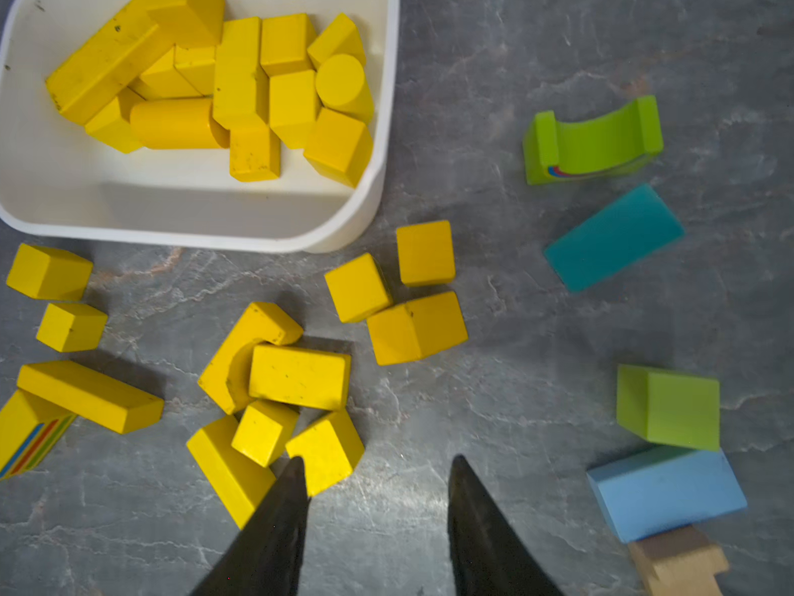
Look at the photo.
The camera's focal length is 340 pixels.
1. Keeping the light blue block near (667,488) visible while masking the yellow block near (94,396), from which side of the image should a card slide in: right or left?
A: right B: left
B: left
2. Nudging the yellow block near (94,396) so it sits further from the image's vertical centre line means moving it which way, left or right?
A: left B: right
A: left
